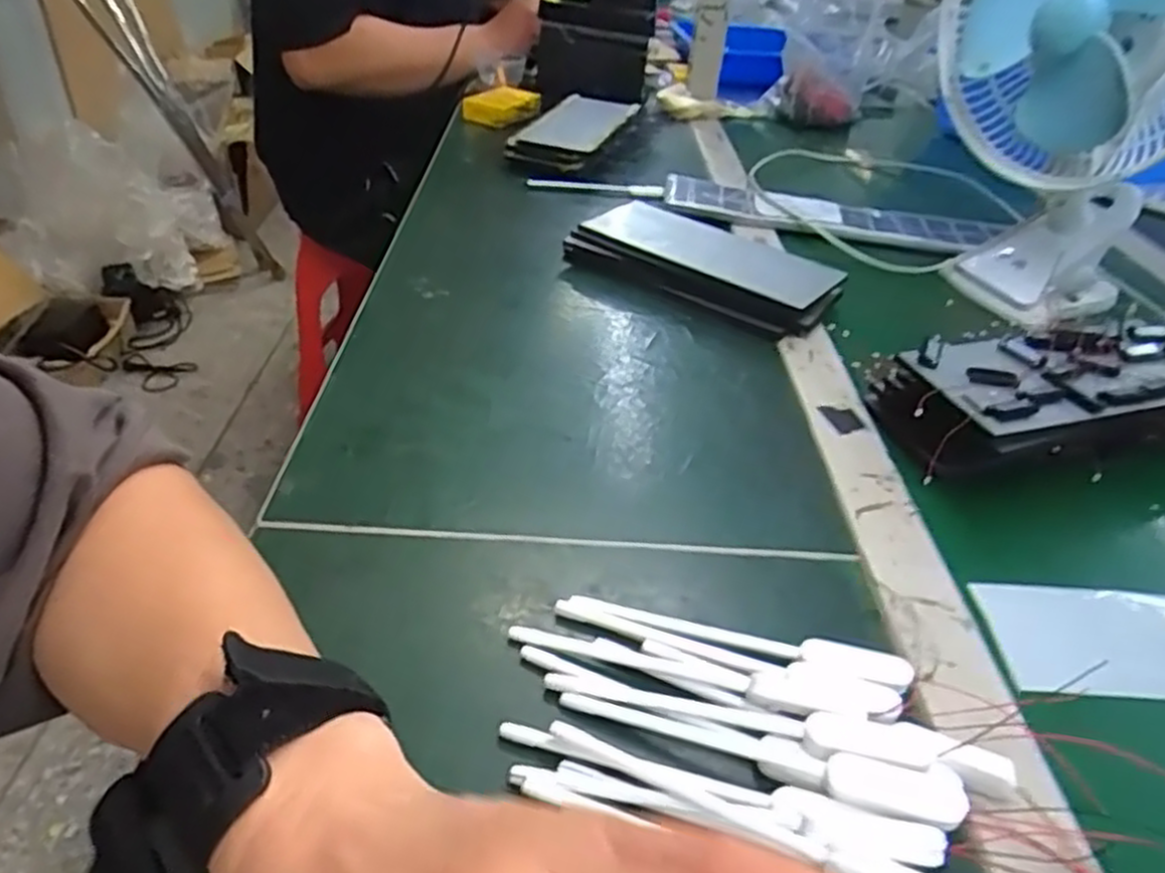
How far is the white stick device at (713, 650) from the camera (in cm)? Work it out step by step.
Edge pixels: (558, 615), (915, 679)
Real size ≈ 15.6 cm
Size in the image = √((915 − 558)² + (679 − 615)²) = 363 px
Focal length ≈ 770 px
Distance = focal length × real size ÷ size in the image = 770 × 15.6 ÷ 363 = 33.1 cm
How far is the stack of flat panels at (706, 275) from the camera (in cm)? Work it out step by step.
Edge pixels: (580, 223), (827, 309)
Real size ≈ 20.9 cm
Size in the image = √((827 − 580)² + (309 − 223)²) = 262 px
Distance = focal length × real size ÷ size in the image = 770 × 20.9 ÷ 262 = 61.4 cm
